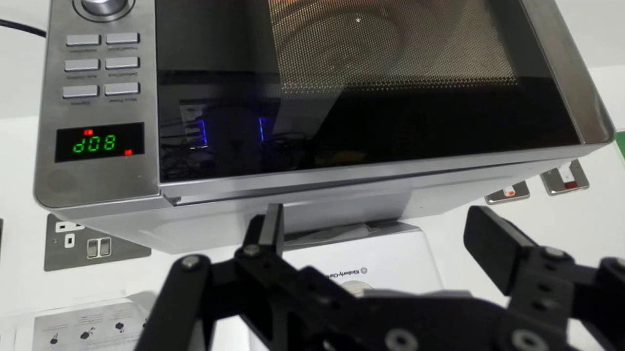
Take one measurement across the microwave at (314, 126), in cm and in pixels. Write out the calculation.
Real size ≈ 43.5 cm
Opposite edges: (39, 126), (612, 126)
Size in the image = 612 - 39 = 573 px
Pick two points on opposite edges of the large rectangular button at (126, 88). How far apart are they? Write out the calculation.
Real size ≈ 2.4 cm
Opposite edges: (104, 90), (139, 87)
Size in the image = √((139 - 104)² + (90 - 87)²) = 35 px
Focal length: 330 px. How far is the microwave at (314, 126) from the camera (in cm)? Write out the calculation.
Distance = focal length × real size / size in the image = 330 × 43.5 / 573 = 25.1 cm
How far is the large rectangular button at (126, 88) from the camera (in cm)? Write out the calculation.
Distance = focal length × real size / size in the image = 330 × 2.4 / 35 = 22.6 cm
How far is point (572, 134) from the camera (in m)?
0.270
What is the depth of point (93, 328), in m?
0.465
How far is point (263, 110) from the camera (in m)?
0.239
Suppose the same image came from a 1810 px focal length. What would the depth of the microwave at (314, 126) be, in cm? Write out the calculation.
Distance = focal length × real size / size in the image = 1810 × 43.5 / 573 = 137.4 cm
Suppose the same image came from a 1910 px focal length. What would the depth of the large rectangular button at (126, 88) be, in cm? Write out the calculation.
Distance = focal length × real size / size in the image = 1910 × 2.4 / 35 = 131.0 cm
